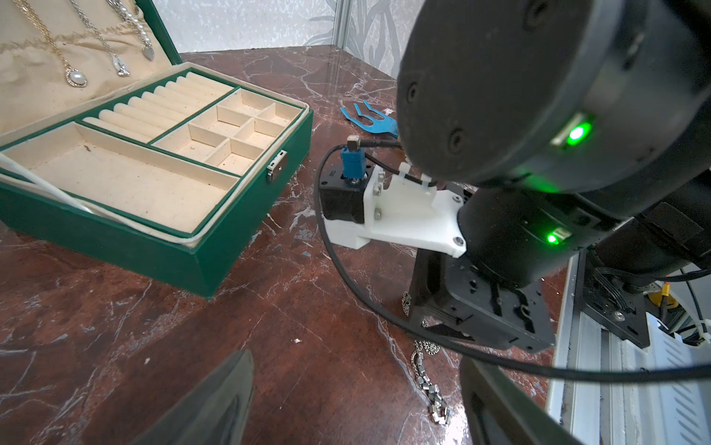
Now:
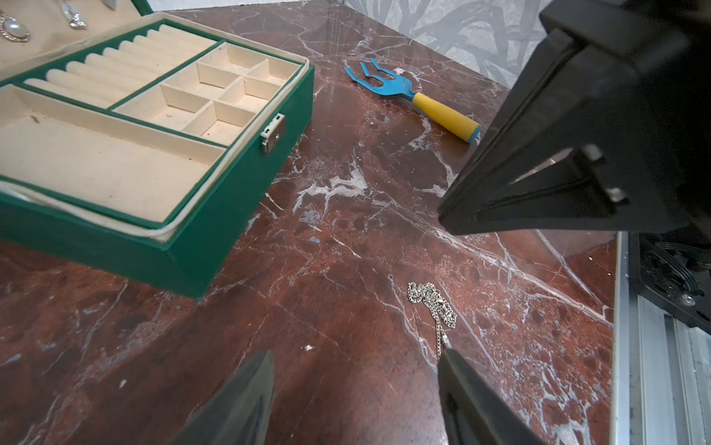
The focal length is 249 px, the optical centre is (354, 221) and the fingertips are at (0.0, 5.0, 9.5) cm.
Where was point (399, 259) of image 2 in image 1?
[377, 273]
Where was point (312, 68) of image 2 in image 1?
[311, 111]
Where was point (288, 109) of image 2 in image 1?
[290, 147]
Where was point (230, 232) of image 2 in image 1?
[238, 244]
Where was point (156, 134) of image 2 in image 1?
[184, 164]
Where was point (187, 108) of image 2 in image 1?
[207, 142]
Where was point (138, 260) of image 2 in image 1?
[166, 262]
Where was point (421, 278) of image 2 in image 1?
[394, 289]
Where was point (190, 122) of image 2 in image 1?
[211, 155]
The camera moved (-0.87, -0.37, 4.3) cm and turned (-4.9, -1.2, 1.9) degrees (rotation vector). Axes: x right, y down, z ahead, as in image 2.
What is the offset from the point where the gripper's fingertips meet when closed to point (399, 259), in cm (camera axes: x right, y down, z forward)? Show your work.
In image 1: (377, 273)
Lens distortion: small
With the camera's turn undone = (377, 273) rotated by (4.9, 1.2, -1.9) degrees = (383, 250)
Shift in x = 383 - 399 = -16 px
Pixels from centre = 383 - 354 = 29 px
Depth = (focal length * move right - pixels from centre * move ahead) / shift = (249 * (-0.87) - 29 * 4.3) / (-16) = (-216.63 - 124.7) / (-16) = -341.33 / (-16) = 21.3 cm
Right of the camera ≈ 3.9 cm
Down from the camera ≈ 3.1 cm
From the fingertips = (right, down, depth) - fingertips = (3.9, 3.1, 21.3) - (0.0, 5.0, 9.5) = (3.9, -1.9, 11.8) cm
Is that point where the fingertips would close? no
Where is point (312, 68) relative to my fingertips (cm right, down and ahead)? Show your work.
In image 1: (311, 111)
Lens distortion: small, but non-square pixels can throw off triangulation
Depth by eye ≈ 26.3 cm
Right of the camera ≈ -4.4 cm
Down from the camera ≈ -15.1 cm
From the fingertips = (right, down, depth) - fingertips = (-4.4, -15.1, 26.3) - (0.0, 5.0, 9.5) = (-4.4, -20.1, 16.8) cm
Is that point where the fingertips would close? no
